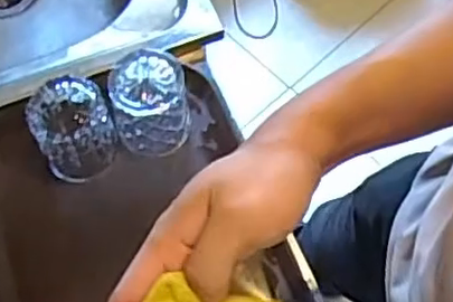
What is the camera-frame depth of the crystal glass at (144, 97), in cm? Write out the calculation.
Opposite edges: (149, 50), (149, 156)
Real span parallel to the image plane ≈ 11.6 cm
Apparent span = 156 - 50 = 106 px
Focal length ≈ 700 px
Depth = focal length × real span / apparent span = 700 × 11.6 / 106 = 76.6 cm
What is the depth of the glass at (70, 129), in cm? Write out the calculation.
Opposite edges: (49, 81), (97, 175)
Real span parallel to the image plane ≈ 11.4 cm
Apparent span = √((97 - 49)² + (175 - 81)²) = 106 px
Depth = focal length × real span / apparent span = 700 × 11.4 / 106 = 75.3 cm
